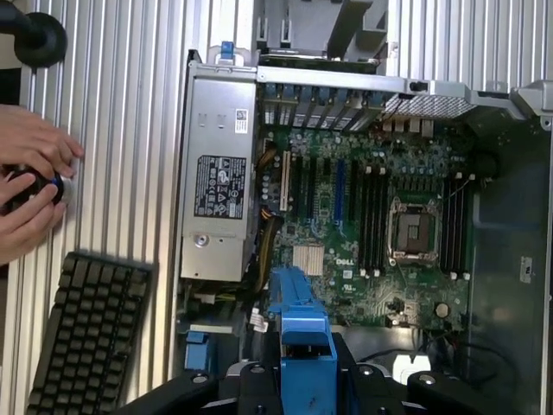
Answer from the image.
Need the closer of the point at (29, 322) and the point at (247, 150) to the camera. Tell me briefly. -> The point at (247, 150) is closer.
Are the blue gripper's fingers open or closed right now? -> The blue gripper looks closed.
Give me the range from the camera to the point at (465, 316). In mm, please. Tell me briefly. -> 509 mm, roughly.
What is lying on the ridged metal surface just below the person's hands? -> A black keyboard.
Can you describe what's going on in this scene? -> A blue-tipped gripper reaches over an opened desktop computer, with its green circuit board, slots and metal power supply exposed. The computer sits on a ridged metal surface beside a black keyboard. At the left edge, a person's hands are holding a dark, rounded object.
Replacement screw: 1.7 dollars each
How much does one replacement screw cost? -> 1.7 dollars
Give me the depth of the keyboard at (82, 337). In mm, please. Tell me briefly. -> That's 475 mm.
